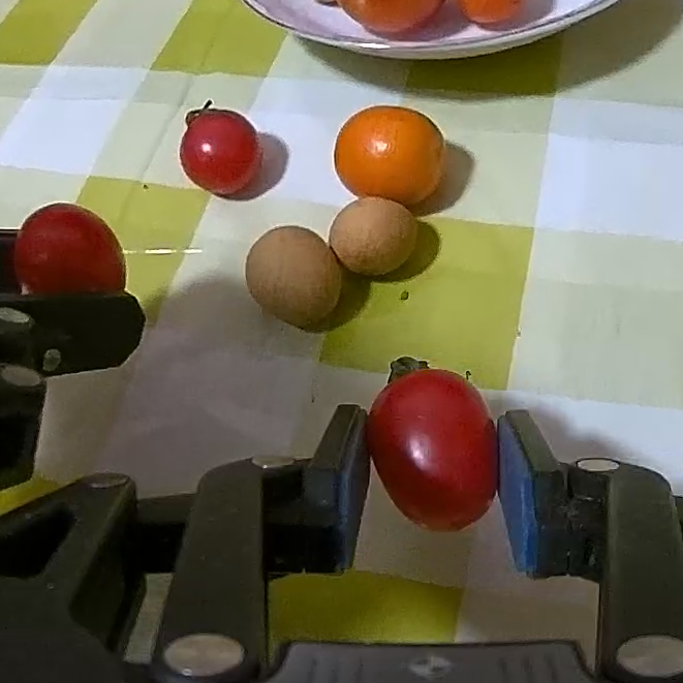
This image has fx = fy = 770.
Which horizontal direction does the orange seen at [390, 149] take toward the smaller red tomato seen at [217, 149] in this image, right or left? left
Does the orange seen at [390, 149] come in narrower than 7.9 centimeters? Return a boolean. True
